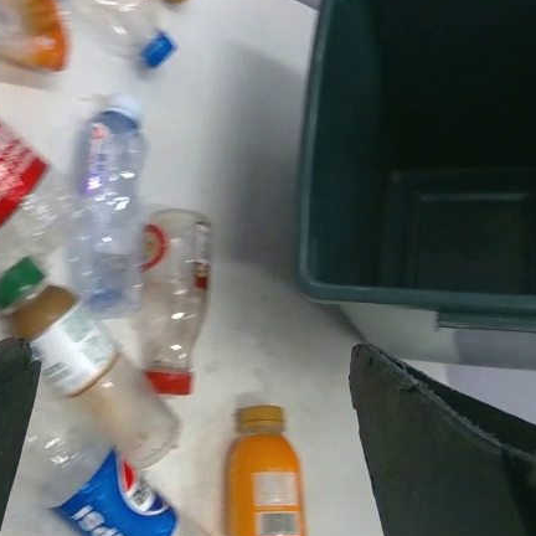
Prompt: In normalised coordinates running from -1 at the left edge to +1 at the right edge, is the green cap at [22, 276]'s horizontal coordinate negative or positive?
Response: negative

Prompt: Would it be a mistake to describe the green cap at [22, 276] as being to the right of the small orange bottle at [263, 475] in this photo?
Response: yes

